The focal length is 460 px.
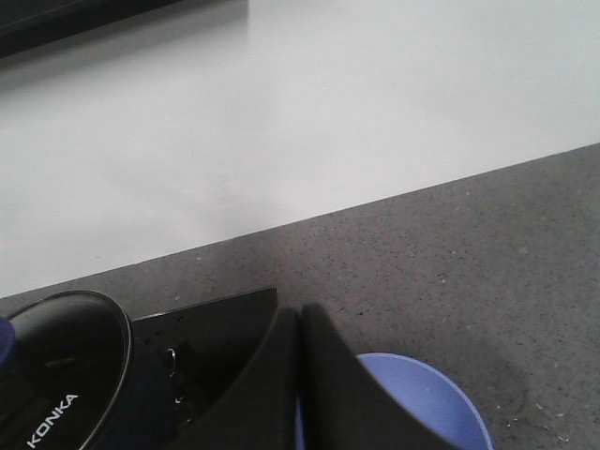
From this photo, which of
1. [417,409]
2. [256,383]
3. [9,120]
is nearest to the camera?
[256,383]

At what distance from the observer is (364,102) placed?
0.502m

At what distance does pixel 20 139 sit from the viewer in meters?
0.489

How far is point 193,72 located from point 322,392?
43.6 cm

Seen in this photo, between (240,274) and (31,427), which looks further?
(240,274)

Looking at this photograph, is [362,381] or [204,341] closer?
[362,381]

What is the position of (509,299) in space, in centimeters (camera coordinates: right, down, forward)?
(19.9, 8.1, 44.6)

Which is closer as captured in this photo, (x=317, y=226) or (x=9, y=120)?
(x=9, y=120)

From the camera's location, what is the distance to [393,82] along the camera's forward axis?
48.9 cm

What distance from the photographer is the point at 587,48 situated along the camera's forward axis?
48.3 centimetres

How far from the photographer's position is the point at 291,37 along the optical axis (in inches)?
17.59

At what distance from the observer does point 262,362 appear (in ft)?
0.278

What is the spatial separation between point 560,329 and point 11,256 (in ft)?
2.085

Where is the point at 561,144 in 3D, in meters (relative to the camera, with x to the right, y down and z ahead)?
(0.316, -0.086, 0.568)

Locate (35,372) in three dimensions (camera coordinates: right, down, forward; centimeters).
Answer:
(-18.9, 11.1, 32.5)

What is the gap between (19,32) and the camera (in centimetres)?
35.8

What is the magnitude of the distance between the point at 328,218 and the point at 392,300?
0.156 m

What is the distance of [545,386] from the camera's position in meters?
0.379

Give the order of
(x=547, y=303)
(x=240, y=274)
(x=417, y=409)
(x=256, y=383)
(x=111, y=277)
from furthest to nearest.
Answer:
(x=111, y=277), (x=240, y=274), (x=547, y=303), (x=417, y=409), (x=256, y=383)

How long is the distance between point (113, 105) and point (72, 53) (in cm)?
5.9

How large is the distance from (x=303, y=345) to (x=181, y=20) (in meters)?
0.409

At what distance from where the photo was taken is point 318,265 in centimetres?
54.2

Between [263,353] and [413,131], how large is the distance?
0.483 m
